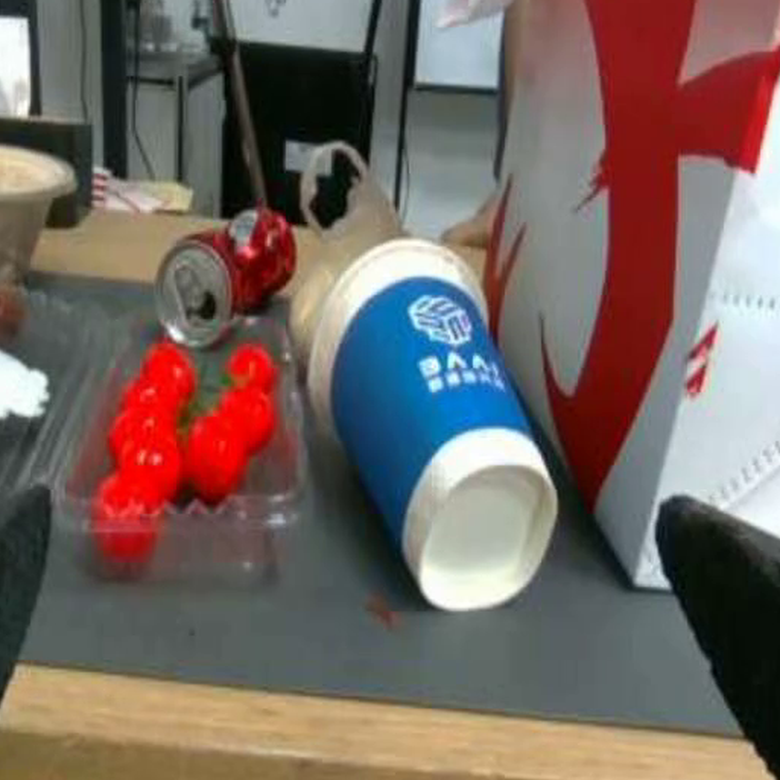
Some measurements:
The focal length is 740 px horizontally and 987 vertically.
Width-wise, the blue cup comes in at 2.9 inches.
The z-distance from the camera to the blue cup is 11.0 inches.
